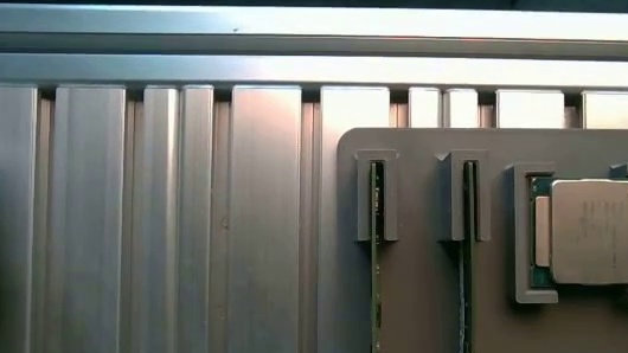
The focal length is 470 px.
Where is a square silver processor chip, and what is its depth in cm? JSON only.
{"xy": [597, 238], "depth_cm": 18.8}
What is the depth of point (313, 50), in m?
0.214
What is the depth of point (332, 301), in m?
0.206
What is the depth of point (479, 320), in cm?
20.0
